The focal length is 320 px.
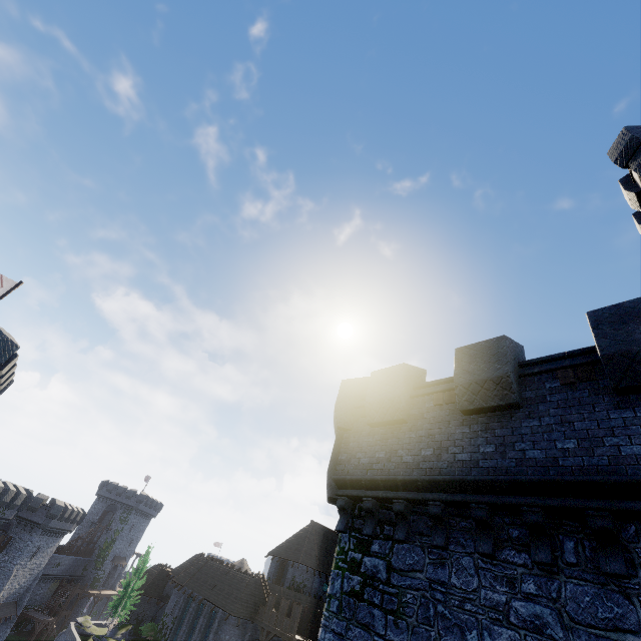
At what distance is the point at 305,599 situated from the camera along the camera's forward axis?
38469mm

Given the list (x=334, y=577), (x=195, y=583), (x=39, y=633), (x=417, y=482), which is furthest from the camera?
(x=39, y=633)

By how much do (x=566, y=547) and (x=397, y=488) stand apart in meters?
3.53

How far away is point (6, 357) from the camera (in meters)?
18.0

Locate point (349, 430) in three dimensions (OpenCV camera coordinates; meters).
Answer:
(0.95, 3.64, 10.64)

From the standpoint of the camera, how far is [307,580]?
41.2m

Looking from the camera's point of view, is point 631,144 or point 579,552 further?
point 631,144

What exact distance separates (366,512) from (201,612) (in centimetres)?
3973

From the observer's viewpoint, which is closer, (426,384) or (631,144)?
(426,384)

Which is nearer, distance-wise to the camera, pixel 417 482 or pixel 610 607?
pixel 610 607

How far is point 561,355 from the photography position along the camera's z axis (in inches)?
288

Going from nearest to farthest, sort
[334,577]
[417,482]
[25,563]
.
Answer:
[417,482], [334,577], [25,563]

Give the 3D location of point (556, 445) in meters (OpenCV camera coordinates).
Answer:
(4.63, 2.45, 6.29)

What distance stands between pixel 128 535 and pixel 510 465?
9060 cm

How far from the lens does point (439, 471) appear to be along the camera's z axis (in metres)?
7.64

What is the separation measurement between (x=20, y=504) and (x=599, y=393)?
56911 mm

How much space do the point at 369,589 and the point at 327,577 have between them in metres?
44.5

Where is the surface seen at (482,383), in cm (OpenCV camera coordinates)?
(390, 151, 773)

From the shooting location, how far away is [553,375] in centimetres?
714

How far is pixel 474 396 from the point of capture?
7777mm

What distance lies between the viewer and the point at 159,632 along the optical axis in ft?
125

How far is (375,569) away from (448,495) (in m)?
2.67

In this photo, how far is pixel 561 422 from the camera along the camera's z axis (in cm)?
647
